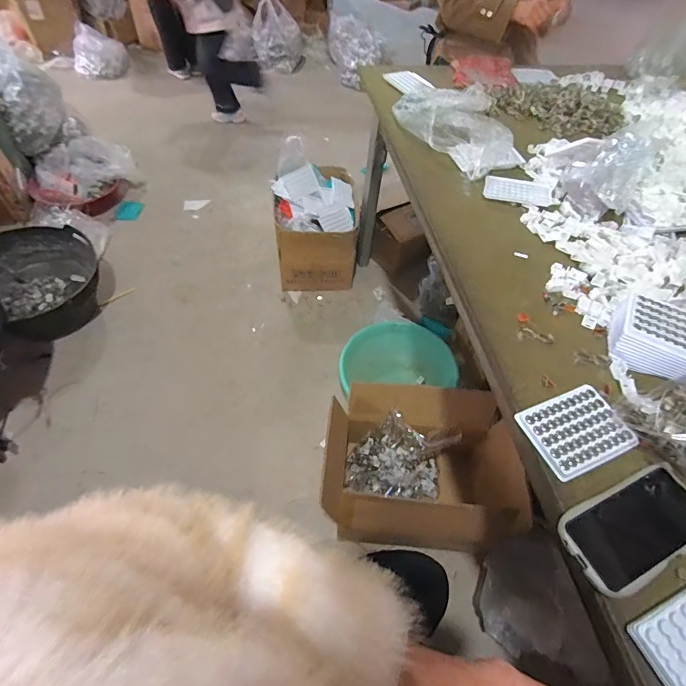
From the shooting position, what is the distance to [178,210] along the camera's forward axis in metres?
1.89

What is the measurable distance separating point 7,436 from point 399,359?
47.70 inches

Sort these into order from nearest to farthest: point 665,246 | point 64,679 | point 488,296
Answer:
point 64,679, point 488,296, point 665,246

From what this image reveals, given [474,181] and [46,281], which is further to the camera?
[46,281]

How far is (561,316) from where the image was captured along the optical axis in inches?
25.21

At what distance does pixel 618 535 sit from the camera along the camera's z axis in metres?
0.55

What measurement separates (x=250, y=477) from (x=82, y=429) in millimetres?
533

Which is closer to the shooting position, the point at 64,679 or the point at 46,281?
the point at 64,679

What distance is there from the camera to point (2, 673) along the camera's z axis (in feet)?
0.40

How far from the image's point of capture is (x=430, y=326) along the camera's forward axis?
5.196ft

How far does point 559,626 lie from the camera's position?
816mm

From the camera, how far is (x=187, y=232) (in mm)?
1789

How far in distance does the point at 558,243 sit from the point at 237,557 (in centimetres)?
72.0

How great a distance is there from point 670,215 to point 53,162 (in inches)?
89.84

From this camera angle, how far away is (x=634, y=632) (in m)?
0.38

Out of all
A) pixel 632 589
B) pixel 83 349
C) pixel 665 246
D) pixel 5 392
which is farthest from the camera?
pixel 83 349

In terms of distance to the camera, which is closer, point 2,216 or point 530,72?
point 530,72

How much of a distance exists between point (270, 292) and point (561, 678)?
55.56 inches

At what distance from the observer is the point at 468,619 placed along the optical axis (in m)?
1.00

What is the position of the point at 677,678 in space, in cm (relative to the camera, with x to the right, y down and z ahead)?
(29.5, 29.6, 35.9)

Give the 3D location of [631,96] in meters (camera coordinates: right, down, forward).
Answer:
(0.816, -0.696, 1.151)

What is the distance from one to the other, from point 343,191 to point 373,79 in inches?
17.27

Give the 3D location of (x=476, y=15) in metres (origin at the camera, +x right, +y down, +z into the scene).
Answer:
(0.456, -1.121, 1.395)
